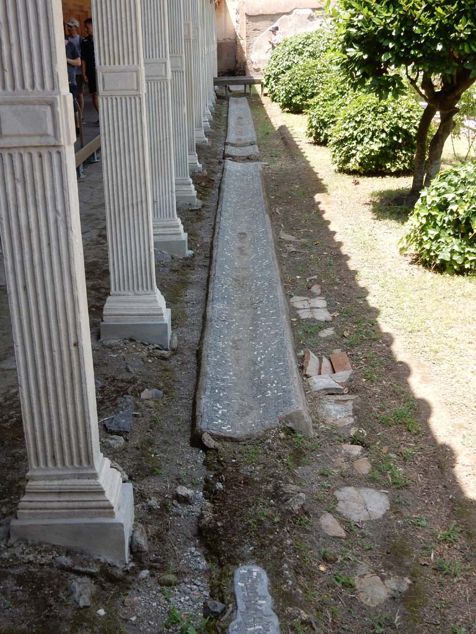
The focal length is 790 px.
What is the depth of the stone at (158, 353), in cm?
397.5
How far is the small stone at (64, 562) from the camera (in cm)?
235.2
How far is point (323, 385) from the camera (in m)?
3.562
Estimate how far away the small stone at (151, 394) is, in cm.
345.8
